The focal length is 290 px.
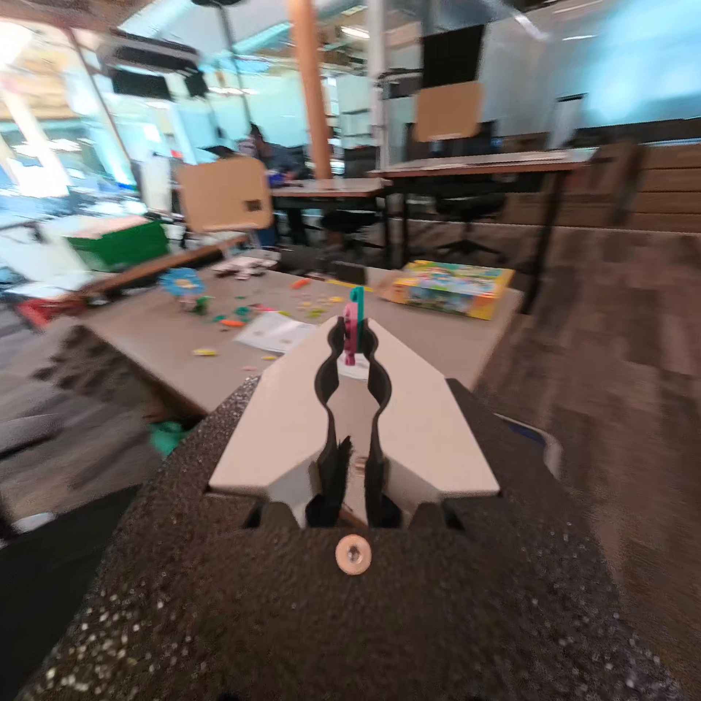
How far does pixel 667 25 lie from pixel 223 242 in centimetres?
388.8

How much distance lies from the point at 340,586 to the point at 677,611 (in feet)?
4.19

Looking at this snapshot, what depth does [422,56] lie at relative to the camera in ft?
4.60

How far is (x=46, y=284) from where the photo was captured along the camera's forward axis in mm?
1032

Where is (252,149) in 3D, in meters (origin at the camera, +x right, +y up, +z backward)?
(-1.044, 2.144, -3.143)

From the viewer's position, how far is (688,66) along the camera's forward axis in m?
2.38

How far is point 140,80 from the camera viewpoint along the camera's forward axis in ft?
3.38

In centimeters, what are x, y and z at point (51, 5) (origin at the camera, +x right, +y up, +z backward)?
(-438.2, 505.5, -430.7)

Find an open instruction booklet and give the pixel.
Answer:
(275, 332)

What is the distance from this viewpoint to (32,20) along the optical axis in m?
4.24

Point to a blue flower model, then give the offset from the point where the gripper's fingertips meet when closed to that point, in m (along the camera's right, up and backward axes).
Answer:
(182,282), offset (-0.532, 0.199, -0.777)

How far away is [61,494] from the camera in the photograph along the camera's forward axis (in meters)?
1.22

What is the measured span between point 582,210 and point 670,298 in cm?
182.6

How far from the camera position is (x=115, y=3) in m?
4.74

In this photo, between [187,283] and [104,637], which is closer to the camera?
[104,637]

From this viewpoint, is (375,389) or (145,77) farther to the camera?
(145,77)

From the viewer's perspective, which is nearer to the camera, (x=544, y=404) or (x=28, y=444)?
(x=28, y=444)

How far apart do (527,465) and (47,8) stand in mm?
7947

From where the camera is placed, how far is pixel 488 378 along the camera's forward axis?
1525 mm

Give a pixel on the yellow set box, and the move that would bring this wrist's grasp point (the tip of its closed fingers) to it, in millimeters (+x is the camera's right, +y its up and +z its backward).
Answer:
(451,290), offset (250, 134, -577)
